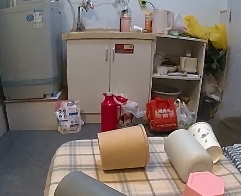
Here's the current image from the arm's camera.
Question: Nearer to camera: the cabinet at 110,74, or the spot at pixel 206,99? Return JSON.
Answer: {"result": "cabinet at 110,74"}

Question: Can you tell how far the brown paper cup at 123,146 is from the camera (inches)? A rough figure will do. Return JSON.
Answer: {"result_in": 15}

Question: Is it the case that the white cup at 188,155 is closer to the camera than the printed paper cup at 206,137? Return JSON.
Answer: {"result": true}

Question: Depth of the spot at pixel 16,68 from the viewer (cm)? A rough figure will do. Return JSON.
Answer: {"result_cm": 166}

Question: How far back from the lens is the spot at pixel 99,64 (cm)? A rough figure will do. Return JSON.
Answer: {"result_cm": 181}

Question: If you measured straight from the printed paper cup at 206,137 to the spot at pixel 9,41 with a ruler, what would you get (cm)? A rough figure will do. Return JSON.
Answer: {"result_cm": 168}

